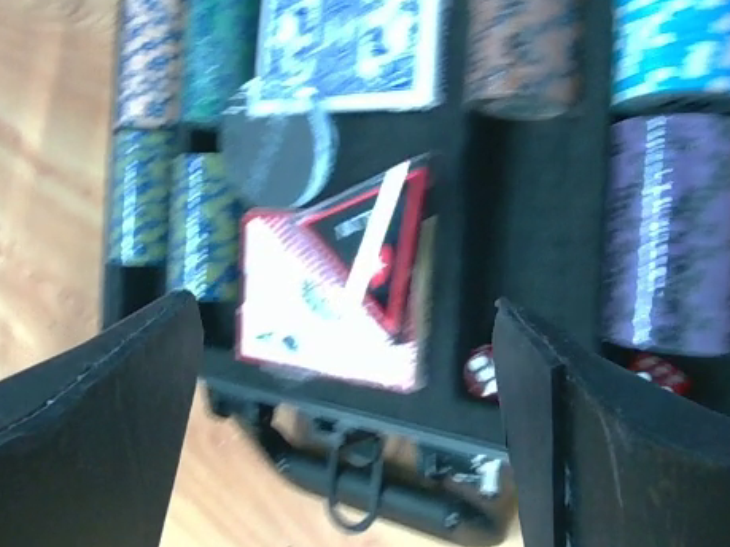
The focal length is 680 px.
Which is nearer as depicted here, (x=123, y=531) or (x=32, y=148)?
(x=123, y=531)

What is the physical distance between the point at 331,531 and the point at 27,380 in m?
0.287

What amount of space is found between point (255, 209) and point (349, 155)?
5.9cm

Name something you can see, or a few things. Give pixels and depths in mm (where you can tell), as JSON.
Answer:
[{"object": "triangle", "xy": [390, 252], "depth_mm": 249}, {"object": "red die", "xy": [481, 371]}, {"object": "blue deck", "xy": [357, 21], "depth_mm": 267}]

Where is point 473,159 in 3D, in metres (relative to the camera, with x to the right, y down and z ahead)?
(0.040, -0.042, 0.247)

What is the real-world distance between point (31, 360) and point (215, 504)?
8.53 inches

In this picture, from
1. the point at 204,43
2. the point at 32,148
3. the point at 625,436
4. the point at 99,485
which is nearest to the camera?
the point at 625,436

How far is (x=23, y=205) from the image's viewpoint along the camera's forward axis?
0.532 metres

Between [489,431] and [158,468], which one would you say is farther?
[489,431]

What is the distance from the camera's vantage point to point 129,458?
0.110m

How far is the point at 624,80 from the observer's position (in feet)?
0.668

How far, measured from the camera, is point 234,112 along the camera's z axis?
0.301m

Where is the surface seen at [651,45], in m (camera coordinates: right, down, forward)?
(0.084, -0.067, 0.194)

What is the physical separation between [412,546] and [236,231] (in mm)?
169

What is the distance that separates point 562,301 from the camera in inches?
9.31

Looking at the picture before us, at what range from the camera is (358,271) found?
25.8 cm

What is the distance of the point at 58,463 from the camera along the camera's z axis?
0.283 feet

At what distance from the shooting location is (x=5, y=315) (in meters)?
0.549
